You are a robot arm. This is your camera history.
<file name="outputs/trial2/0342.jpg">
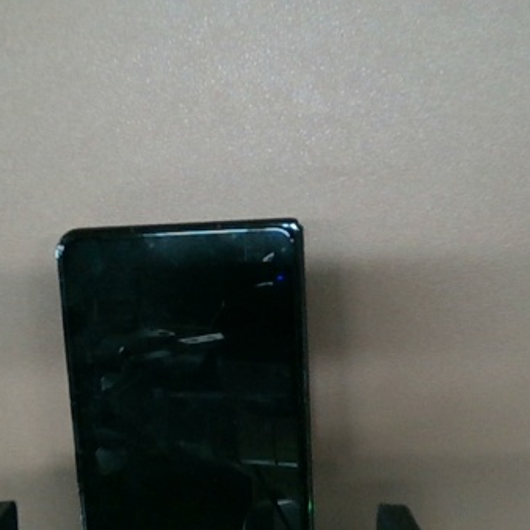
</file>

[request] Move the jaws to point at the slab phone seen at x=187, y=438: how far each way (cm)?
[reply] Shift it 0.4 cm left and 1.8 cm up.
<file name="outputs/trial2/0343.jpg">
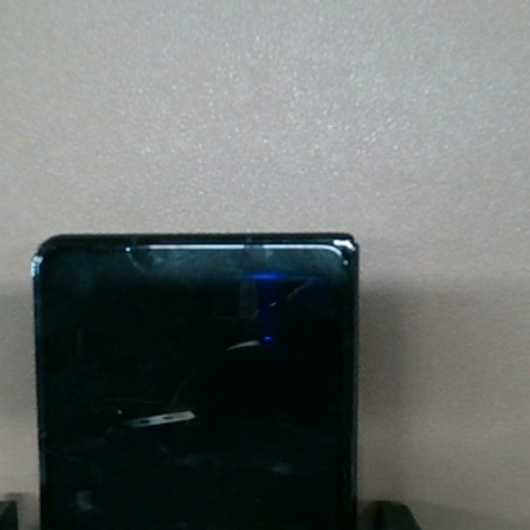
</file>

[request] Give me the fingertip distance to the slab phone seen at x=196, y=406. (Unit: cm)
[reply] Approximately 5.0 cm.
